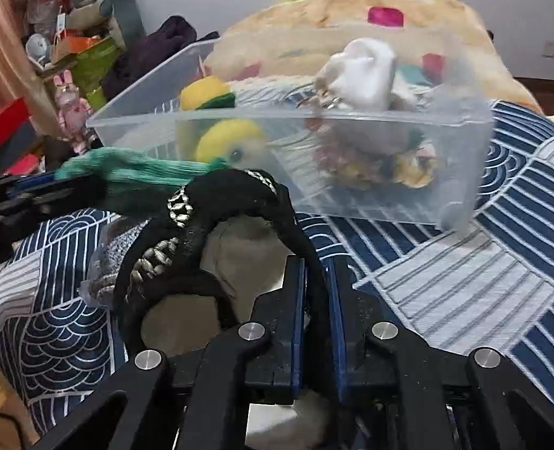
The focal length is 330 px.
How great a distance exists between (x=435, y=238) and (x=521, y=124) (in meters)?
0.139

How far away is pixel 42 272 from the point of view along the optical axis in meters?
0.220

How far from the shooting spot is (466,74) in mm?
143

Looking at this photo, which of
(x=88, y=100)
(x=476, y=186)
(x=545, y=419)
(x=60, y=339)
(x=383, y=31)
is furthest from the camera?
(x=88, y=100)

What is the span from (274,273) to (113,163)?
0.313ft

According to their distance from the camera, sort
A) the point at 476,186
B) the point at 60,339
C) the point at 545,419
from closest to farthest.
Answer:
1. the point at 545,419
2. the point at 476,186
3. the point at 60,339

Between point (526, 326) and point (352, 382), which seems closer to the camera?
point (352, 382)

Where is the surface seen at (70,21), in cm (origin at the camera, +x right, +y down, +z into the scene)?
(-121.3, -108.2, 133.4)

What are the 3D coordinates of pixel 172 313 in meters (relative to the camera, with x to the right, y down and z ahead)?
(-0.035, 0.030, 0.105)

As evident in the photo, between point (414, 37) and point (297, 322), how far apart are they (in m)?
0.254

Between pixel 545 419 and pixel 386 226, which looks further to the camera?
pixel 386 226

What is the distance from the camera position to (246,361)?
7.5cm

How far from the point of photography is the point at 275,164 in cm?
17.6

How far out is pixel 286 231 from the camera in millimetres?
114

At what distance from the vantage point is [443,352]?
0.234 feet

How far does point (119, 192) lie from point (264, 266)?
85mm

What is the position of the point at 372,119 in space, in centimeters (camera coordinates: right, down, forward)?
(4.1, -4.5, 13.3)

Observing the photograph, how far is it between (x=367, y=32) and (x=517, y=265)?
0.733 ft

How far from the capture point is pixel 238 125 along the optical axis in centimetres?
16.1

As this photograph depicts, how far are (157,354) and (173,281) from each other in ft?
0.110

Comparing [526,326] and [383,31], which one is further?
[383,31]

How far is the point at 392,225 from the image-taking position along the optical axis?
0.594ft

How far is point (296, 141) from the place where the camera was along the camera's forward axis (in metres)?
0.158
